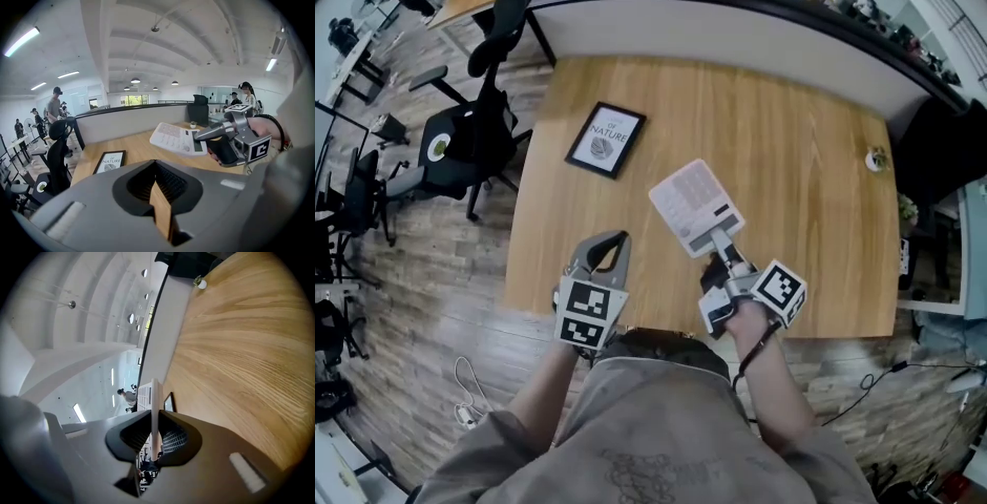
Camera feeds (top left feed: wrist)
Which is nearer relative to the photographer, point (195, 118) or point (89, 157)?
point (89, 157)

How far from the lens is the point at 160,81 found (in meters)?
5.874

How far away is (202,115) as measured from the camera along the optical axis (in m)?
1.134

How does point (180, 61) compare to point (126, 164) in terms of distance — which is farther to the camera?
point (180, 61)

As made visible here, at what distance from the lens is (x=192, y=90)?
493.4cm

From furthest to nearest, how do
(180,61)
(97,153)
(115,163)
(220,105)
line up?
(180,61)
(220,105)
(97,153)
(115,163)

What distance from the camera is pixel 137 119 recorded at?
0.722 meters

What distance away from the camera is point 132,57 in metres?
3.152

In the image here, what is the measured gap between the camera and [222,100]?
392.0 centimetres

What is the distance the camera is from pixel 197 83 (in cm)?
446.8

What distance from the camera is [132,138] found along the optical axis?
638 millimetres

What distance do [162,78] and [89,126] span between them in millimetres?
6751

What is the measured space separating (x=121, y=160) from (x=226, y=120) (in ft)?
1.601

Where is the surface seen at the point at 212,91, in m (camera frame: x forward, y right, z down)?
(4.206, 3.922, -2.386)

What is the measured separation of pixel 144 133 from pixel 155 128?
16.2 cm

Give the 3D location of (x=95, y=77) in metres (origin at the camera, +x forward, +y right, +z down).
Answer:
(3.255, -3.674, -2.884)

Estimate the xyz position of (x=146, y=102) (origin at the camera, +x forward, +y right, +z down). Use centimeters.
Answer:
(596.6, -79.0, -184.4)

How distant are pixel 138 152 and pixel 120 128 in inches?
12.68

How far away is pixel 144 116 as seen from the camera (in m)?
0.748

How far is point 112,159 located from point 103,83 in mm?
4378

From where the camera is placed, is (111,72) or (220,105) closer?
(220,105)

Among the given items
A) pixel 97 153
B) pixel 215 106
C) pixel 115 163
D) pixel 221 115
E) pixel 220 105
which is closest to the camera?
pixel 115 163

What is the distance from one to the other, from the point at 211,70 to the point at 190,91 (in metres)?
2.126
